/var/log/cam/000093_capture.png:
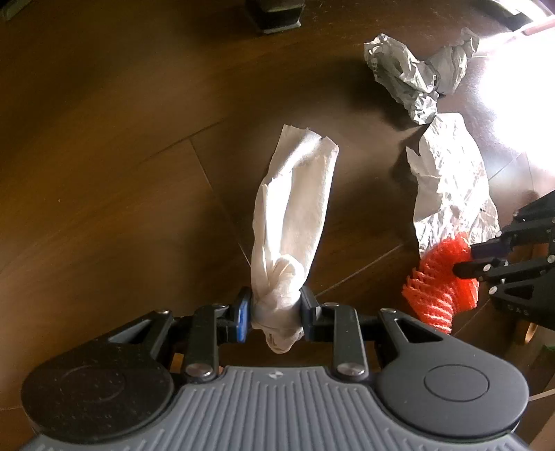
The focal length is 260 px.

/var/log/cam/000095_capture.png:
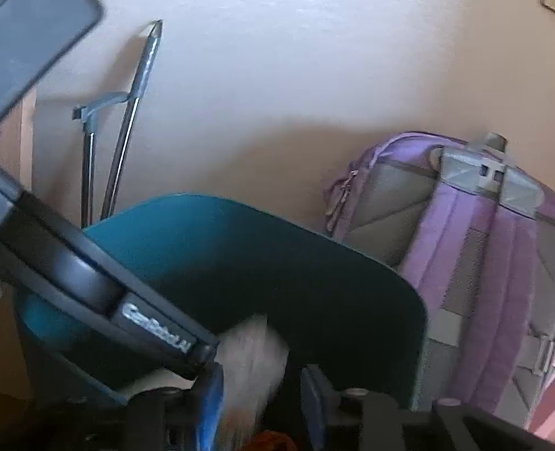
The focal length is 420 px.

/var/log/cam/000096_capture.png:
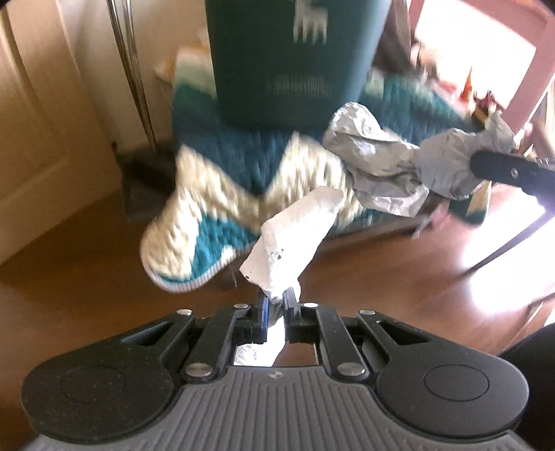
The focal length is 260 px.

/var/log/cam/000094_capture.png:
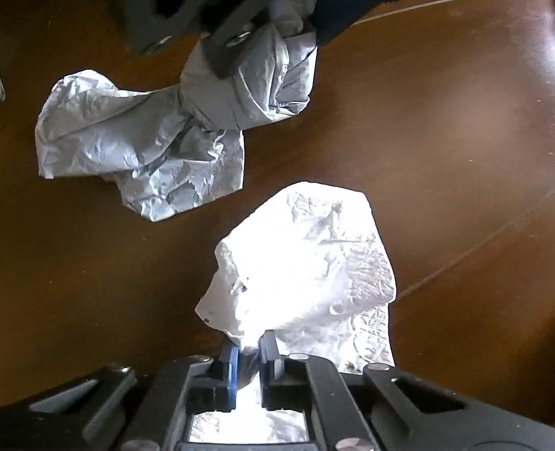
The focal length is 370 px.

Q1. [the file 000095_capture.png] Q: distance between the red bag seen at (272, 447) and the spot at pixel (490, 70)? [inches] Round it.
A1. 21

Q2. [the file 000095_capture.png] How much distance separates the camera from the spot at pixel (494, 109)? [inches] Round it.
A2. 19

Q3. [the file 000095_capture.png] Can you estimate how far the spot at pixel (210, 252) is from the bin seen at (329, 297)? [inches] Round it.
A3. 4

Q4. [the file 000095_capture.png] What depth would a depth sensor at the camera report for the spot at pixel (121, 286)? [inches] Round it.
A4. 4

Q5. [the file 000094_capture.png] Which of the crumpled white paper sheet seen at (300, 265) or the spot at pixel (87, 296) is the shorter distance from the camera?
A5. crumpled white paper sheet seen at (300, 265)

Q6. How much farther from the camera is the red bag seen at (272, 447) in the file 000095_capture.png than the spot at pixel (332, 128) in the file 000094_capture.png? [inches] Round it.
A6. 8

